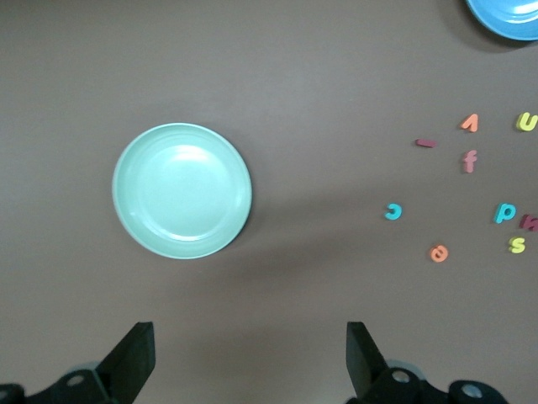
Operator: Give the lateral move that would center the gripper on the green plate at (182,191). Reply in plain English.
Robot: Centering the tool tip on the green plate at (182,191) calls for a sideways translation of 12.2 centimetres to the left.
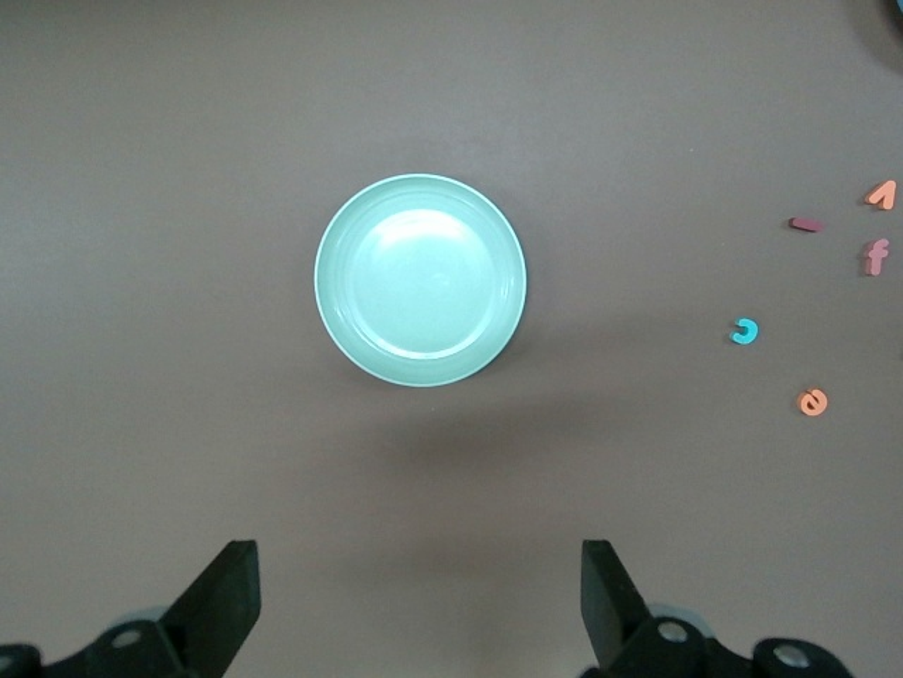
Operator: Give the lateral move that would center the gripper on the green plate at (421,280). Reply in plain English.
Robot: Centering the tool tip on the green plate at (421,280) calls for a sideways translation of 2.4 centimetres to the left.
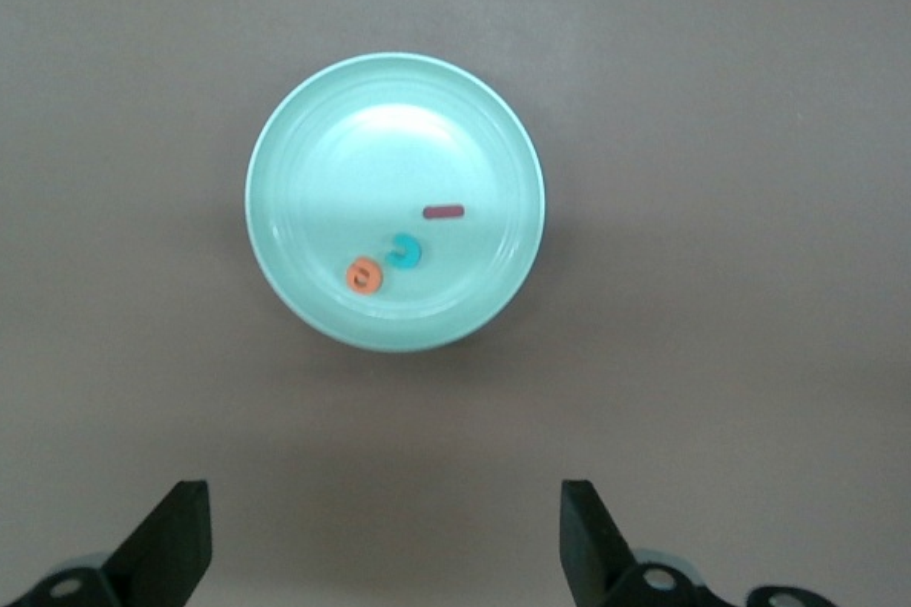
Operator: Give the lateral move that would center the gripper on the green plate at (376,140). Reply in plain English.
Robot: Centering the tool tip on the green plate at (376,140) calls for a sideways translation of 2.2 centimetres to the left.
